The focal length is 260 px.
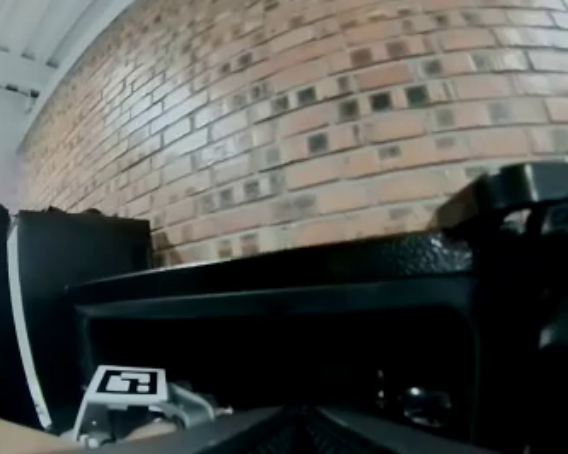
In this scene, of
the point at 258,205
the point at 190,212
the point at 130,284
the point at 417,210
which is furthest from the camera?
the point at 190,212

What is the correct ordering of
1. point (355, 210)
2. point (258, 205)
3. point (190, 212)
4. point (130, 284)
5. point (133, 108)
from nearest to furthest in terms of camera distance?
point (130, 284)
point (355, 210)
point (258, 205)
point (190, 212)
point (133, 108)

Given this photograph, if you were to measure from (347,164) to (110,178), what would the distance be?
889mm

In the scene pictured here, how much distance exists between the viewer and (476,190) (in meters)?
0.078

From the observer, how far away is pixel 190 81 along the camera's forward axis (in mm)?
758

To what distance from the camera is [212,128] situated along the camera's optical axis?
2.259 feet

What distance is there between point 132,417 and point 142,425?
0.012 metres

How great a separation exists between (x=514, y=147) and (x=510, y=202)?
49.5 centimetres

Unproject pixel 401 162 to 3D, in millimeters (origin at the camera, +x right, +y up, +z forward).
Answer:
(221, 129, 471)

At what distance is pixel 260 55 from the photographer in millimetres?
650

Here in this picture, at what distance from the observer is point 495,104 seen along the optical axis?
40.2 cm

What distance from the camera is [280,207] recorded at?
573 millimetres

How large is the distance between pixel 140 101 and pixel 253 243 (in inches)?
28.75

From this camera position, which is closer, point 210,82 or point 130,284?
point 130,284

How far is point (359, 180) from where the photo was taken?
50.4cm

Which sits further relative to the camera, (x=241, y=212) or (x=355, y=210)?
(x=241, y=212)

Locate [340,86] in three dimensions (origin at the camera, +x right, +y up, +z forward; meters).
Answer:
(0.117, 0.311, 0.543)

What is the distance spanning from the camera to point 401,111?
0.481 metres

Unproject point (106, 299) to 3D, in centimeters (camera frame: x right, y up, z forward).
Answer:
(-15.5, -5.6, 19.4)

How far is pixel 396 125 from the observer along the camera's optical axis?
0.483 metres

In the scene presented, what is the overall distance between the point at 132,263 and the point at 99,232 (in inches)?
4.75

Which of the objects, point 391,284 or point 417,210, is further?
point 417,210
